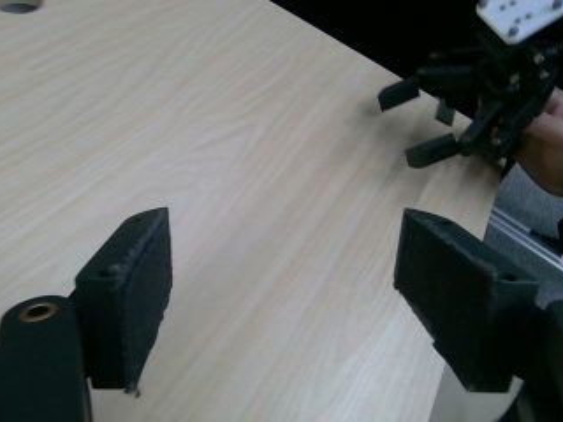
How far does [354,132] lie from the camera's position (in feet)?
1.331

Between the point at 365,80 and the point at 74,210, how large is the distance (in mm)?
356

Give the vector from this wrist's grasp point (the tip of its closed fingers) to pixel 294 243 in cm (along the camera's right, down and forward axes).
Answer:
(0.9, 1.8, 19.4)

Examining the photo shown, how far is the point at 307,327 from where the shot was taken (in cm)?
27.2

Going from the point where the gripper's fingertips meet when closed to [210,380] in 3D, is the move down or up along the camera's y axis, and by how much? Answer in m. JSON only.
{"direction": "down", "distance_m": 0.098}

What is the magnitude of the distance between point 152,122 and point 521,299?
0.320 meters

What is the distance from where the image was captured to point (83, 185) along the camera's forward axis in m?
0.277

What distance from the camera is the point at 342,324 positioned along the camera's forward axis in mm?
281

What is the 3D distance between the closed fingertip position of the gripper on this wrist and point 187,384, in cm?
16.2

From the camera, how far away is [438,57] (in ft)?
1.272

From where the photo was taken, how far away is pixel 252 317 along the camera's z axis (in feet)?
0.865

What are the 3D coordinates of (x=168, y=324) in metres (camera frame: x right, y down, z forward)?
(-0.074, 0.074, 0.244)

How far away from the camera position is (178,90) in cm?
36.5

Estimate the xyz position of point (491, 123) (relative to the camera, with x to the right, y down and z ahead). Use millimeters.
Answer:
(176, -73, 334)

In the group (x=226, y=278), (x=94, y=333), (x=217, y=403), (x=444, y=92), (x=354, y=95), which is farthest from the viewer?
(x=354, y=95)

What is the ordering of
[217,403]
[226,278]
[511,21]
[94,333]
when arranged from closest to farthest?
[94,333]
[217,403]
[226,278]
[511,21]

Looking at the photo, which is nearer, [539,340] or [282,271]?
[539,340]

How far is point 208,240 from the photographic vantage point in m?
0.286

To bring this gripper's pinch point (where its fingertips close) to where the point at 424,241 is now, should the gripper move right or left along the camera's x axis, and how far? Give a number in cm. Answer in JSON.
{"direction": "right", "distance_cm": 3.3}

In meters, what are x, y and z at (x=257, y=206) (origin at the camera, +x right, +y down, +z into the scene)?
(-0.020, -0.004, 0.317)

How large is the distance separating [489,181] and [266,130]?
24.8 cm

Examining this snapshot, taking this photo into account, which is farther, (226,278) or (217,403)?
(226,278)

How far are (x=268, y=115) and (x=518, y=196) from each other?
156.2cm

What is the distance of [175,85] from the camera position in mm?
368

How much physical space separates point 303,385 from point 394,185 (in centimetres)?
21.2

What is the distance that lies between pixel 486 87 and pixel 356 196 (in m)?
0.149

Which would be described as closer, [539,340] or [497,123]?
[539,340]
